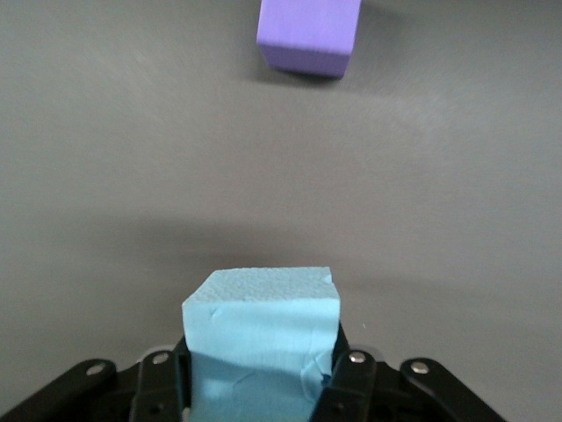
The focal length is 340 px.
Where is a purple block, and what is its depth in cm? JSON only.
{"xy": [305, 35], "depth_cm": 21.7}
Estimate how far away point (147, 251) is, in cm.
30.3
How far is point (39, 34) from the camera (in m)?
0.286
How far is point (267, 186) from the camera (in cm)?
28.7
